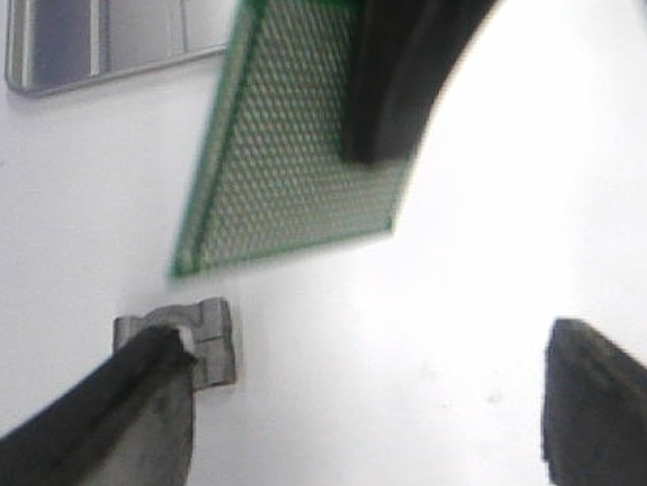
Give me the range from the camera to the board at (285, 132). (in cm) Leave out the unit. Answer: 14.5
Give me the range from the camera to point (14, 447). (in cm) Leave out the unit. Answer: 8.4
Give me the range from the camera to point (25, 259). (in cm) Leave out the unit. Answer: 38.9
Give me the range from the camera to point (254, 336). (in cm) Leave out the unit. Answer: 34.5
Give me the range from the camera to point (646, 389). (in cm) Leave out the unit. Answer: 9.3
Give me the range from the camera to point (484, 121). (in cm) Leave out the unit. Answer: 35.1
